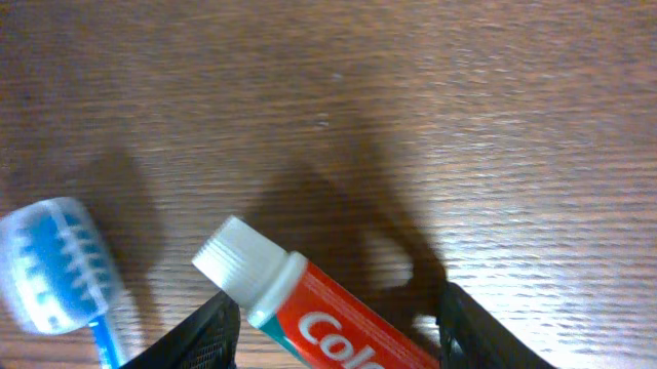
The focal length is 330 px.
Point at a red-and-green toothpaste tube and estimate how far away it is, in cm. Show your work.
Pixel: (304, 311)
Edge pixels: (287, 349), (338, 284)
Apparent size = sqrt((338 - 287)**2 + (349 - 284)**2) = 83 px
Actual size ~ 1.9 cm
Distance = focal length * actual size / apparent size = 330 * 1.9 / 83 = 7.6 cm
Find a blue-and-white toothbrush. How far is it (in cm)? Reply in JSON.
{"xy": [60, 281], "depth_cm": 8.9}
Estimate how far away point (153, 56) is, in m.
0.093
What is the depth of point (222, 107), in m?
0.094
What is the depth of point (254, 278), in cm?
7.8
